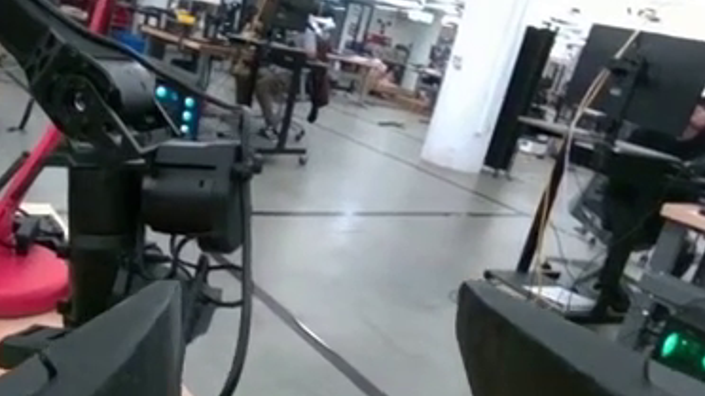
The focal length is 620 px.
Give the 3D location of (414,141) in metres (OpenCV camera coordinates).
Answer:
(0.625, -0.604, 6.724)

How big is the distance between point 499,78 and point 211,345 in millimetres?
4096

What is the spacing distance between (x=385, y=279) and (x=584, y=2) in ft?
11.524

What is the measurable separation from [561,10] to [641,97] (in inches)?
119.44

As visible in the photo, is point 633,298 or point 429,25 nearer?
point 633,298

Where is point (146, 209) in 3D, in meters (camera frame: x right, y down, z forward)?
(-0.141, 0.008, 0.407)

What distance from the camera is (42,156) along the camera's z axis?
2.166 feet

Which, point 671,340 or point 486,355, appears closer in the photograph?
point 486,355

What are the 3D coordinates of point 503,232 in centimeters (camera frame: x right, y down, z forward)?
(112.2, 26.0, 491.0)

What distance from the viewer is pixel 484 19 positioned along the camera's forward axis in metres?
5.539

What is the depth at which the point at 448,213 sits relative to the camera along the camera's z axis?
512.8 cm

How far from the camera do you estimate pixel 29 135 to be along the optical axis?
4149 millimetres

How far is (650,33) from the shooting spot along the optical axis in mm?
3036

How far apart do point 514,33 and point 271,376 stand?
13.772 ft

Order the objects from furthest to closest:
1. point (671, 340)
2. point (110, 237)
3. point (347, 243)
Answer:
point (347, 243), point (671, 340), point (110, 237)

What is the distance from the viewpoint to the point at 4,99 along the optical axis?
15.868 ft

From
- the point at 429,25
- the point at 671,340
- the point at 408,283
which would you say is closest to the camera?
the point at 671,340

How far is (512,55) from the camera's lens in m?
5.568

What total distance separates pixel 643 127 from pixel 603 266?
2.580 ft

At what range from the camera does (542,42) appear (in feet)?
18.595

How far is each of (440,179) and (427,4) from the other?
5.469 feet

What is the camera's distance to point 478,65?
5617 millimetres

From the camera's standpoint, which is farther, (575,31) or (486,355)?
(575,31)
